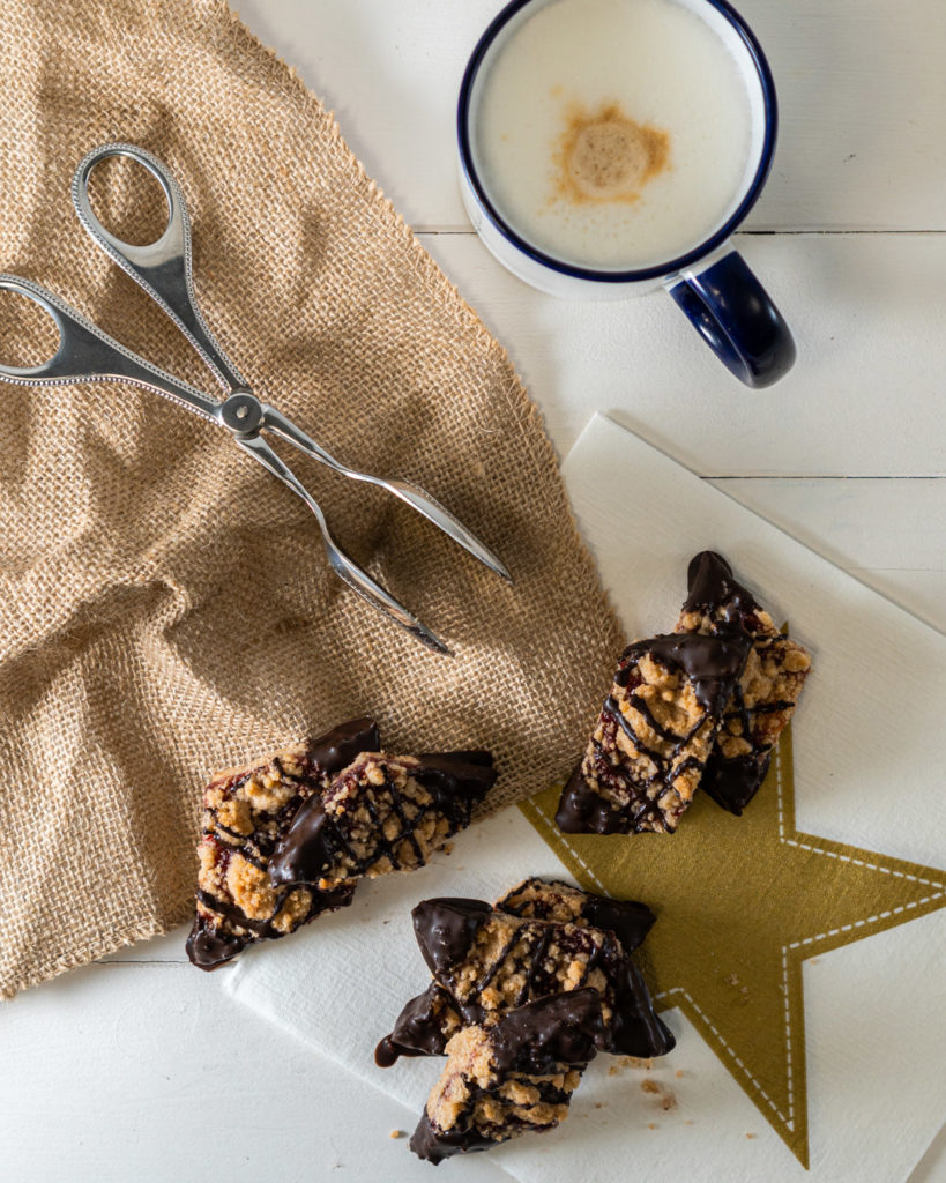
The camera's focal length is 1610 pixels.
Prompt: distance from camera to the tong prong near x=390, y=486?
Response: 17.0 inches.

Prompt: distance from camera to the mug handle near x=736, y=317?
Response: 15.8 inches.

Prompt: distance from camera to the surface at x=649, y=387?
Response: 18.2 inches.

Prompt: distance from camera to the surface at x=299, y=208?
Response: 17.8 inches.

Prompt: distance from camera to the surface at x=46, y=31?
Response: 17.5 inches.

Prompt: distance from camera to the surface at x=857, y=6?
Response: 17.9 inches.

